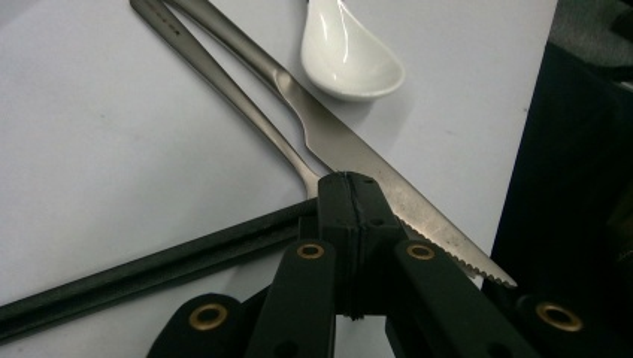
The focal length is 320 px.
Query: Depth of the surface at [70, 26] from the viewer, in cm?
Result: Estimated at 14.8cm.
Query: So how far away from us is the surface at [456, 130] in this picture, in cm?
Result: Estimated at 14.7cm.
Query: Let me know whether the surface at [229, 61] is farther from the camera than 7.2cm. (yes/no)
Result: yes
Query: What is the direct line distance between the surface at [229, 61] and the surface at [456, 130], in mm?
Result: About 109mm.
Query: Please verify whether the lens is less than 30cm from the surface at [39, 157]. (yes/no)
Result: yes
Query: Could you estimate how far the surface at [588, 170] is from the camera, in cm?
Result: I'd say 22.4cm.
